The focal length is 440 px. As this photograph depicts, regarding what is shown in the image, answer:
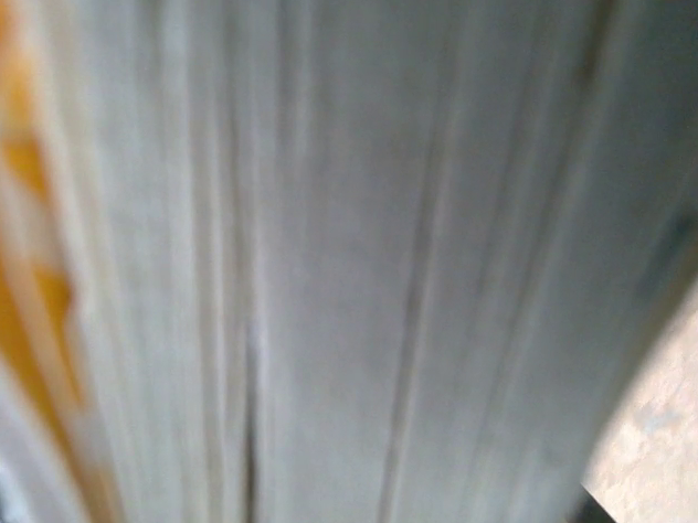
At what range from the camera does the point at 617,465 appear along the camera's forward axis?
0.245 metres

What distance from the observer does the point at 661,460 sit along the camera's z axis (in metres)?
0.228

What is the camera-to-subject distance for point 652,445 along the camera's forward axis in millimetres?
232

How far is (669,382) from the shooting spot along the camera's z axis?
0.745 feet

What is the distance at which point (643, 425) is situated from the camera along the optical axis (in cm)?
23.6

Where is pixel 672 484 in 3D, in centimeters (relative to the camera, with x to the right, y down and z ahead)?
(16.5, 11.5, 22.4)

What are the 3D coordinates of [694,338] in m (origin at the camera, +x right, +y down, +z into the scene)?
(0.175, 0.039, 0.220)

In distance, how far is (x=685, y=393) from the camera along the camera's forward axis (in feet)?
0.727

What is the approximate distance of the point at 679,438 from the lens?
222mm

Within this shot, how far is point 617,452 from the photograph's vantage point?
0.806 feet

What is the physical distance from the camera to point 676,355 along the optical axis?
226 millimetres
